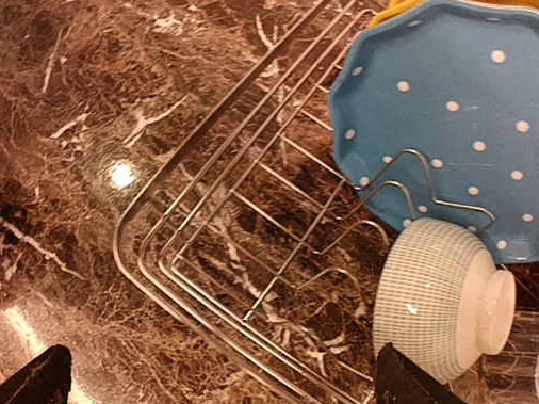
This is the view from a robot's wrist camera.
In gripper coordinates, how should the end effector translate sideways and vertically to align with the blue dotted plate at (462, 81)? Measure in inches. Move 5.3in to the right and 2.7in up.
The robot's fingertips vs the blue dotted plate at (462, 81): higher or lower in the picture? The robot's fingertips are lower in the picture.
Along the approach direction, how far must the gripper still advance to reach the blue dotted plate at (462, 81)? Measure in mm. Close to 118mm.
